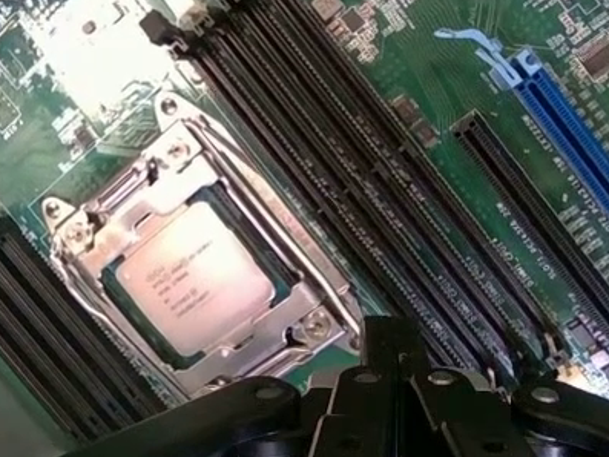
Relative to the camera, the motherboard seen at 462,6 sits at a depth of 15.9 cm.
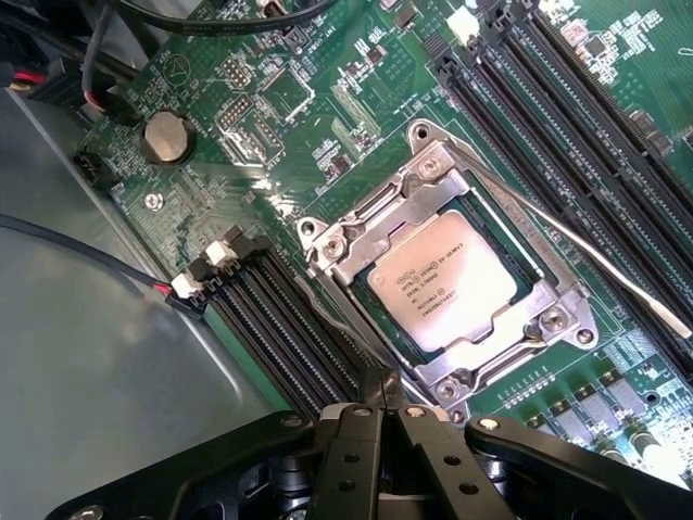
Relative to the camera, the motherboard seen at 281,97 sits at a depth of 16.6 cm.
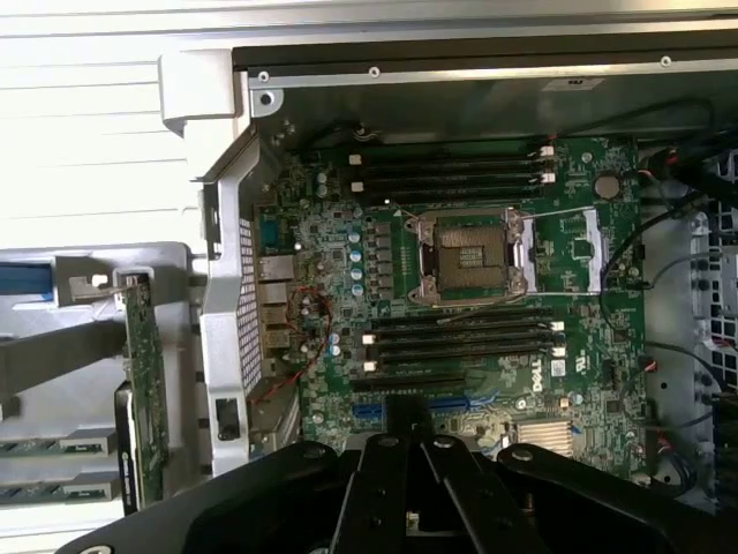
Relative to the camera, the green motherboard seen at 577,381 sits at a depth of 37.1 cm.
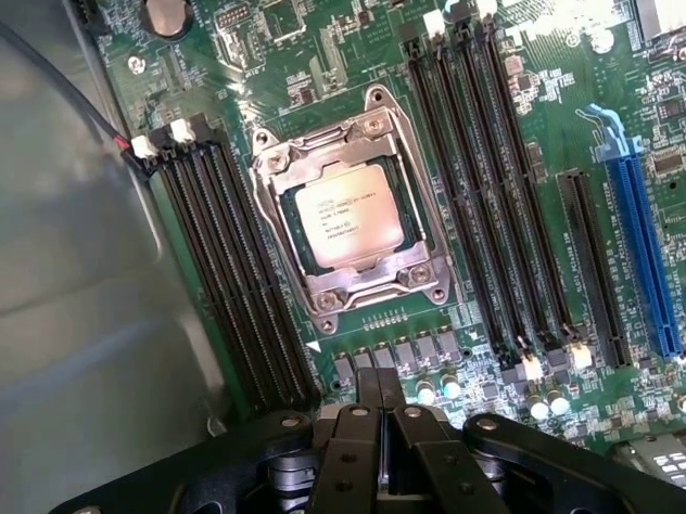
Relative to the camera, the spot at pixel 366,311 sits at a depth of 20.6 cm.
